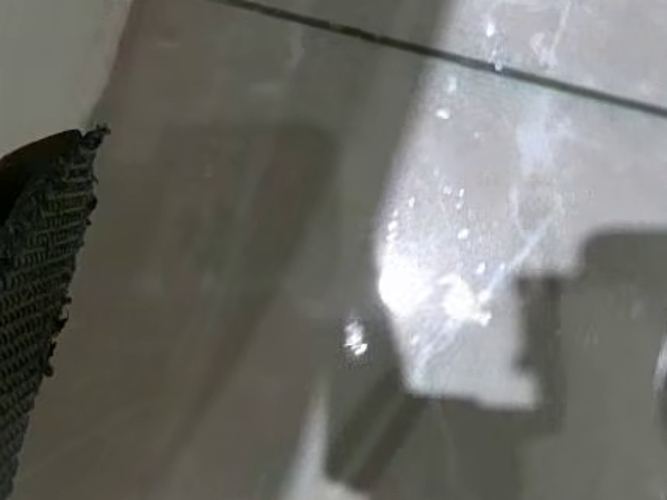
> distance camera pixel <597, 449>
25.6 centimeters
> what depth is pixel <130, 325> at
27.4 centimeters
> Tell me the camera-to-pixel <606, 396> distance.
25.7 centimeters
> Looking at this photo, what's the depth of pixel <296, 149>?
27.0 centimeters
